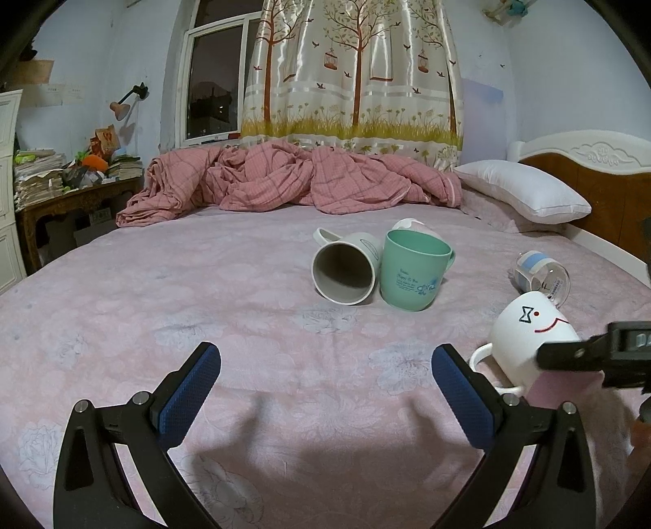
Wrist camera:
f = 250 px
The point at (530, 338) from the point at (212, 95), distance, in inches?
70.9 in

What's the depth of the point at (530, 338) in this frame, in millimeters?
136 mm

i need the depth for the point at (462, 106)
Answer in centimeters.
96.0 cm

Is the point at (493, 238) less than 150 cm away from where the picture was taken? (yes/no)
yes

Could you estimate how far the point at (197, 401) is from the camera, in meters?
0.078 m

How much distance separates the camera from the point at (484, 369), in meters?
0.182 m

